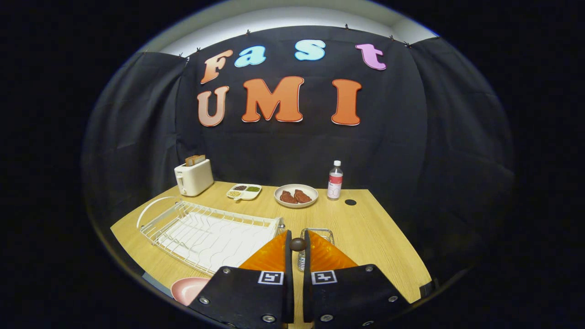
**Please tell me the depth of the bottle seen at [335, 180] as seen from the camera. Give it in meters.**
0.593 meters.

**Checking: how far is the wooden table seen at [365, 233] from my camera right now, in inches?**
The camera is 15.0 inches from the wooden table seen at [365, 233].

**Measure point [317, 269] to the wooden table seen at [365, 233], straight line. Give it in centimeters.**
About 39.7 centimeters.

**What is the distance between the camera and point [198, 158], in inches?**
That's 24.3 inches.

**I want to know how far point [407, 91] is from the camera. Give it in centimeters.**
Close to 54.4 centimeters.

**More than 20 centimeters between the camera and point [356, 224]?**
yep

